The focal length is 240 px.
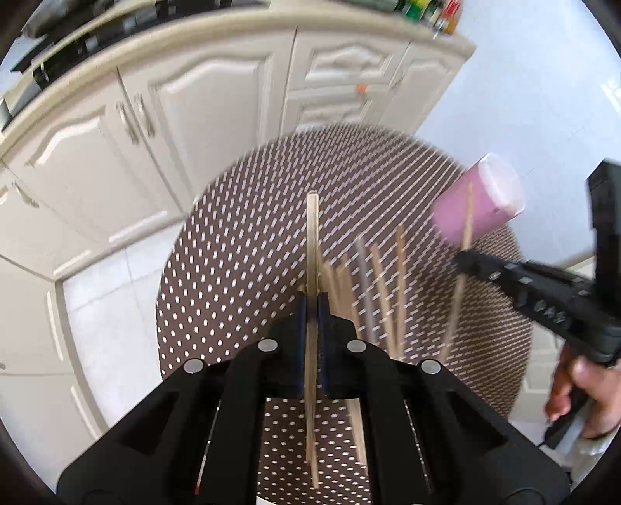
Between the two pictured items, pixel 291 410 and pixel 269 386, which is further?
pixel 291 410

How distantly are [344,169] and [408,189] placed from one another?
3.66 inches

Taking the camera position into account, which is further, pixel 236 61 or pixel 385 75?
pixel 385 75

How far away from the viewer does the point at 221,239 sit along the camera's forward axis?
0.231m

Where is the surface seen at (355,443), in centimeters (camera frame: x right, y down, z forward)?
(4.5, 20.6, 17.4)

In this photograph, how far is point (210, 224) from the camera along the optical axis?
0.234m

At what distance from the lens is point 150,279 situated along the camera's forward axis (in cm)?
79.3

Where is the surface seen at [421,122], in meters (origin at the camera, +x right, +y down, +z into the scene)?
(0.567, -0.603, 1.042)

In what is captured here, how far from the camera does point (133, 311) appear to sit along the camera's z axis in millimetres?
726

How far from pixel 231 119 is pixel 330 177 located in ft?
1.468

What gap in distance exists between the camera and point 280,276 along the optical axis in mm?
229

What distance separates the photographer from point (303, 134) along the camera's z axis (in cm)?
30.3

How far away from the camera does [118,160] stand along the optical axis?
0.450 metres

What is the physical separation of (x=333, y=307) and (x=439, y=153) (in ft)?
1.050

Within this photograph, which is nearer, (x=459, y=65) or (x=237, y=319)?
(x=237, y=319)

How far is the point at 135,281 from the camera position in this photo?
77.4 cm

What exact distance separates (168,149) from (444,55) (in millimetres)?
994
